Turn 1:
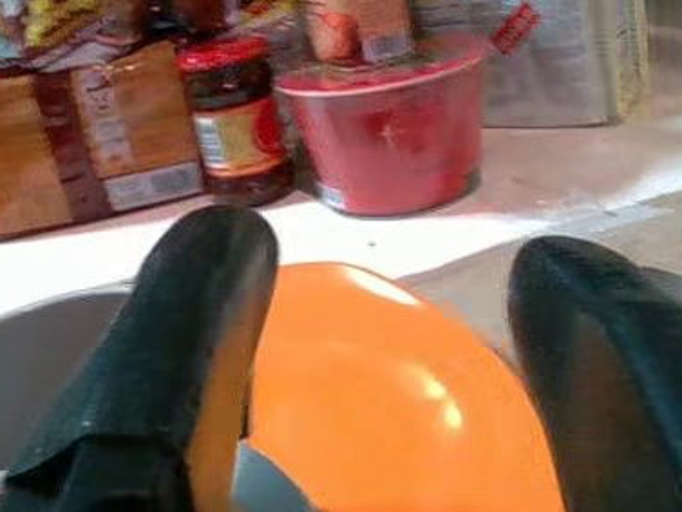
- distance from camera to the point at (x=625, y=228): 369mm.
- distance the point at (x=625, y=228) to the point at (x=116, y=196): 348mm.
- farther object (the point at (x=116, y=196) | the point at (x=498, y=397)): The point at (x=116, y=196).
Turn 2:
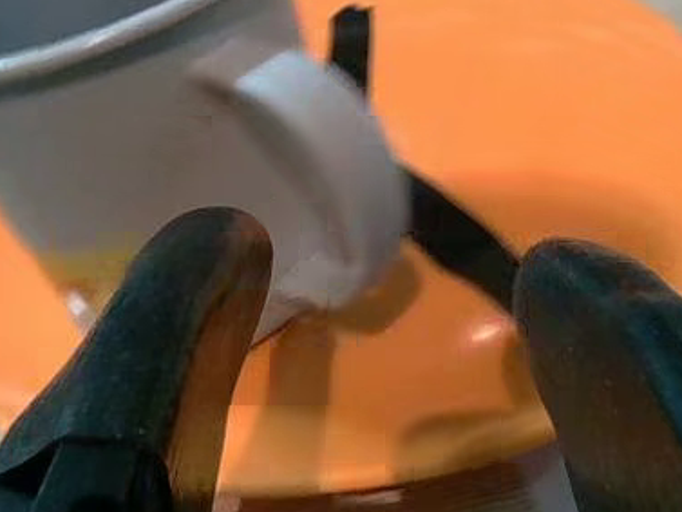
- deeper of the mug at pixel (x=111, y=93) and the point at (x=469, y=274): The point at (x=469, y=274).
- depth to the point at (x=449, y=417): 137mm.
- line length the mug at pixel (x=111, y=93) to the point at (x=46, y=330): 87mm.
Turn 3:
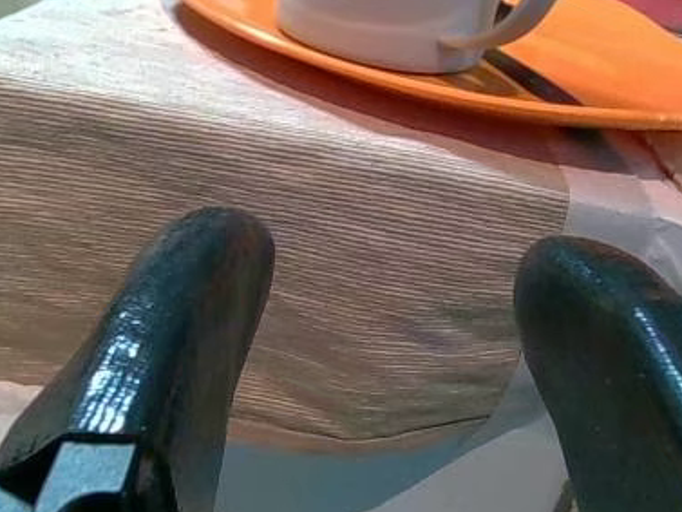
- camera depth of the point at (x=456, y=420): 235mm.
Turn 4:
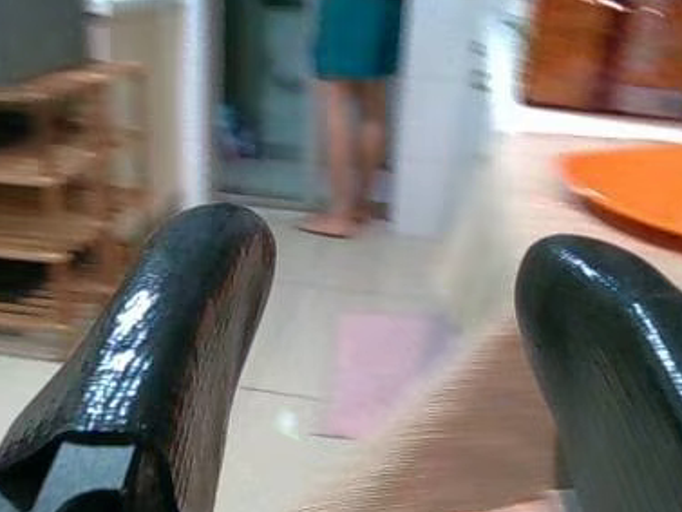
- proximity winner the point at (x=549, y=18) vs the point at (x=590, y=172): The point at (x=590, y=172).
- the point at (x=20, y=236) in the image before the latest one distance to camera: 207mm.
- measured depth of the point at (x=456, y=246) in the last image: 569mm.
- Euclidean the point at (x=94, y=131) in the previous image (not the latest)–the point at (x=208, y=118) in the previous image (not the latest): 32mm.
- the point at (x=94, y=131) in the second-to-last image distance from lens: 196mm.
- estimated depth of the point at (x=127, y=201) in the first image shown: 533mm.
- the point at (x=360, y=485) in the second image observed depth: 129mm.
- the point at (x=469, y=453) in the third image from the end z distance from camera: 126mm.
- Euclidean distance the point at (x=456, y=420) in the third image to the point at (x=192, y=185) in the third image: 111mm.
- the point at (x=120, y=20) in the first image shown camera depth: 488mm.
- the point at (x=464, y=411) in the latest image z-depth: 316mm.
